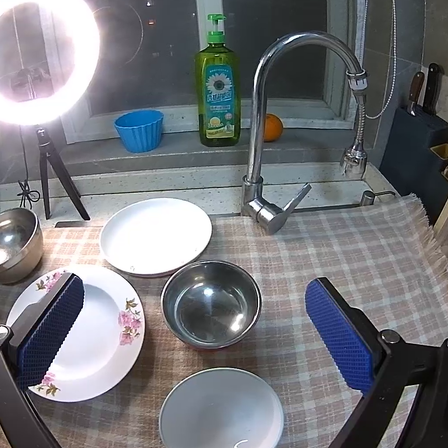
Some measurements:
Which is nearest the camera out of the blue cup and the checked cloth?
Answer: The checked cloth
please estimate depth for the small steel bowl seen at (211,309)
Answer: Roughly 313mm
Compare the white bowl seen at (221,420) with the tap: which one is closer to the camera?
Answer: The white bowl
the plain white plate seen at (155,236) or the pink-flower plate seen at (91,339) nearer to camera
Answer: The pink-flower plate
